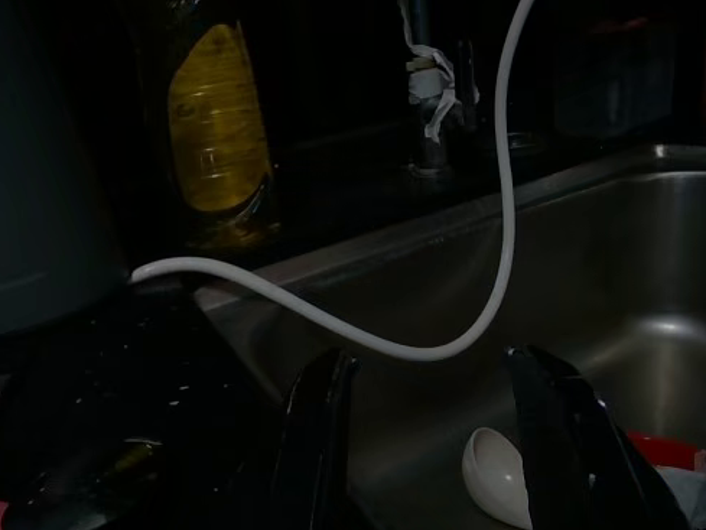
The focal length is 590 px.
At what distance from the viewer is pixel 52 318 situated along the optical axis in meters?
0.35

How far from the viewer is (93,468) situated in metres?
0.21

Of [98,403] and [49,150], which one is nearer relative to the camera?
[98,403]

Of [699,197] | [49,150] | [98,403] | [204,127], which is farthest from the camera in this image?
[699,197]

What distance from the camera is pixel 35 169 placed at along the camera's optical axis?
0.33 m

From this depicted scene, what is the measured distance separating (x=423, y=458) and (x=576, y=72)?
1.361 ft

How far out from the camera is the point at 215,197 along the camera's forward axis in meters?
0.45

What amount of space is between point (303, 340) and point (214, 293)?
72 mm

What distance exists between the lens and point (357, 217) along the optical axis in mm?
485

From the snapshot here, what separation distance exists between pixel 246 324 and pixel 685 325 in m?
0.45

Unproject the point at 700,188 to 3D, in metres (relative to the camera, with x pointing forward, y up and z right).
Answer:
(0.548, 0.073, 0.333)

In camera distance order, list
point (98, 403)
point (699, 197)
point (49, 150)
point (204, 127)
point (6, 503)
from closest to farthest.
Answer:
point (6, 503) < point (98, 403) < point (49, 150) < point (204, 127) < point (699, 197)

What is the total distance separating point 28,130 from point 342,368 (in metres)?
0.31

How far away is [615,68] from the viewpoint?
0.58m

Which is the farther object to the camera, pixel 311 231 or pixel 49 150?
pixel 311 231

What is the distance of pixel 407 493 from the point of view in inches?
18.22

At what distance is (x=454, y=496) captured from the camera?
1.493ft

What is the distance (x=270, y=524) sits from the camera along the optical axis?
0.06m

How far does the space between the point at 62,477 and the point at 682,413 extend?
502mm

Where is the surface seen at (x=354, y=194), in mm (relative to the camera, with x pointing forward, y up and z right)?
(531, 63, 0)

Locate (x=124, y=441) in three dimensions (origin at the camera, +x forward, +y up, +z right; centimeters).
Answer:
(23.4, -7.0, -9.1)

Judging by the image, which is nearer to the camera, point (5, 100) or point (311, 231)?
point (5, 100)

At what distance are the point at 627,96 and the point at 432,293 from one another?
1.024 feet
